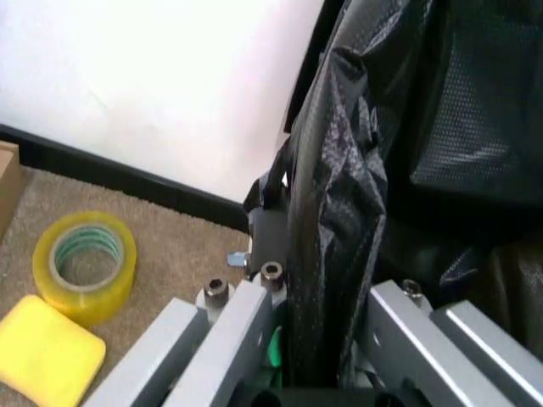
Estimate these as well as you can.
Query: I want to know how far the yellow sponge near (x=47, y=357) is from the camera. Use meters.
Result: 0.311
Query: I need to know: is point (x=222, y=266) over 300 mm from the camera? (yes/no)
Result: Yes.
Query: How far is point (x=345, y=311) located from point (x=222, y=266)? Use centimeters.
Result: 43.4
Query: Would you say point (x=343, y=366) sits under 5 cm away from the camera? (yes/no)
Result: No.
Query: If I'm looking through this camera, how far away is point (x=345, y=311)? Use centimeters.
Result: 8.6
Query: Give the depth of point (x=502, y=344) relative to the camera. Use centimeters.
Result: 7.0
